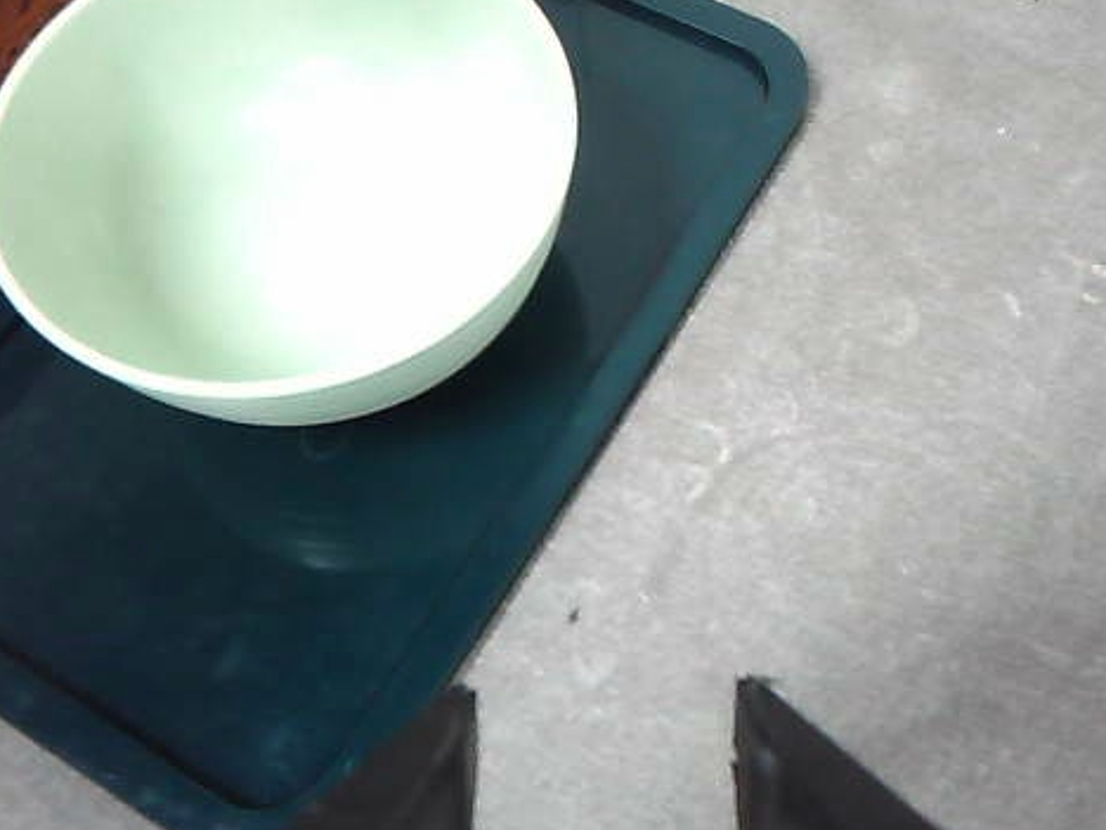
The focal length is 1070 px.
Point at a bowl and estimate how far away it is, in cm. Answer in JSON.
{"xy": [275, 169], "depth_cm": 29.7}
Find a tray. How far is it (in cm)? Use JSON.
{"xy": [206, 606], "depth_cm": 25.9}
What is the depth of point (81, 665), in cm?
25.3
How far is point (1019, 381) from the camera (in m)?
0.281
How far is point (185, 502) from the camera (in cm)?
27.0
